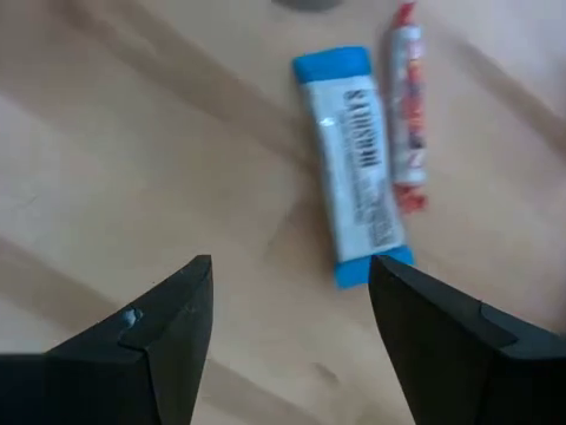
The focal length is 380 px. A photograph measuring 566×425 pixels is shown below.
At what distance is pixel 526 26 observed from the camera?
7.09 inches

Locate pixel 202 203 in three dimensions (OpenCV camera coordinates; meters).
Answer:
(-0.033, -0.004, 0.154)

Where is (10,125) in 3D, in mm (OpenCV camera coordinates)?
(-102, -32, 138)

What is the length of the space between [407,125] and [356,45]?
0.041m

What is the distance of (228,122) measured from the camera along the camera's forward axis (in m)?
0.155

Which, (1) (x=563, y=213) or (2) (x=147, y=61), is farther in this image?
(1) (x=563, y=213)

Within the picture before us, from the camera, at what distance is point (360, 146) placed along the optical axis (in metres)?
0.155

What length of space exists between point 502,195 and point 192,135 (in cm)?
14.3

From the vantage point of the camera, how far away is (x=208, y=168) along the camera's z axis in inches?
6.06

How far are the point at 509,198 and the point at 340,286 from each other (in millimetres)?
93

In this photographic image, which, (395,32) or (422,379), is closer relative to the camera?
(422,379)

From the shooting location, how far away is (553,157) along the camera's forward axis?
7.36 inches

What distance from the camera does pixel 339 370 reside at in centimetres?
17.1

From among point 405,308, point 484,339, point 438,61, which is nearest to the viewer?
point 484,339

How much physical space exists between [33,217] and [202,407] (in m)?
0.102

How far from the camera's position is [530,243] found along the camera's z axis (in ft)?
0.614

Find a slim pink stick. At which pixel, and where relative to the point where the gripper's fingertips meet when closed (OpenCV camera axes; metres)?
(407, 106), offset (0.046, -0.062, 0.052)

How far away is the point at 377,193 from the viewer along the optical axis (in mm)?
157
